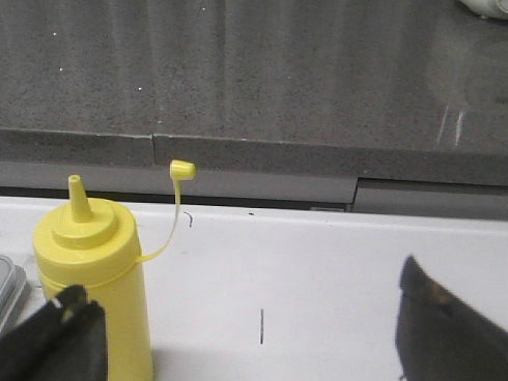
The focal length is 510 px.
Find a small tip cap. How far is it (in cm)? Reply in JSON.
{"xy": [181, 170], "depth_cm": 26.4}
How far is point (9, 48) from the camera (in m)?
0.70
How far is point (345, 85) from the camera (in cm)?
64.7
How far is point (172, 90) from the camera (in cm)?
61.8
